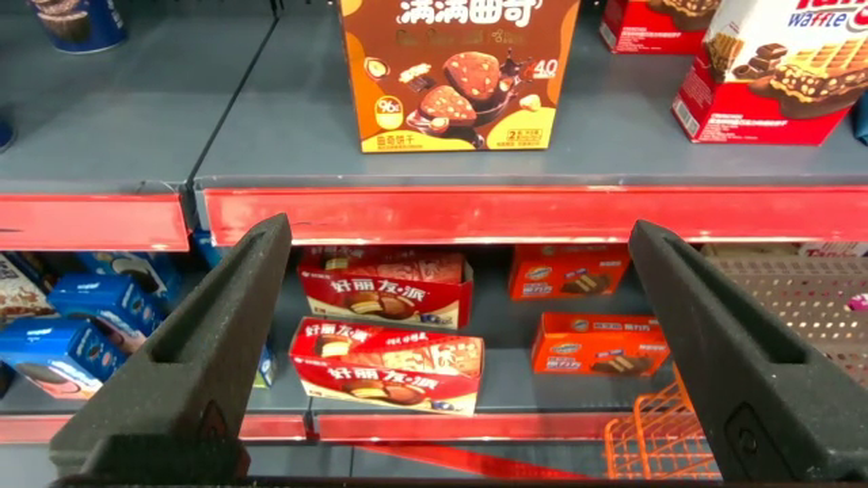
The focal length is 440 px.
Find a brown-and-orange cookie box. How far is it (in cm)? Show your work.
Position in the image: (366, 363)
Edge pixels: (289, 353), (480, 378)
Size in pixels = sqrt((480 - 289)^2 + (378 - 353)^2) = 193 px
Physical size ≈ 22.1 cm
Distance from the camera = focal length * physical size / size in pixels = 440 * 22.1 / 193 = 50.4 cm
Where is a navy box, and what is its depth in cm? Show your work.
Position in the image: (103, 298)
Edge pixels: (96, 324), (125, 275)
Size in pixels = sqrt((125 - 96)^2 + (324 - 275)^2) = 57 px
Physical size ≈ 6.7 cm
Distance from the camera = focal length * physical size / size in pixels = 440 * 6.7 / 57 = 51.7 cm
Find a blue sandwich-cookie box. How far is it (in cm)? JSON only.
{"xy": [56, 350], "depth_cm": 49.4}
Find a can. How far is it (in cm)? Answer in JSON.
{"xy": [83, 22], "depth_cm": 38.3}
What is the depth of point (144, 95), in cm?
35.7
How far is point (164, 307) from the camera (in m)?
0.625
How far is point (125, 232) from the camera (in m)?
0.289
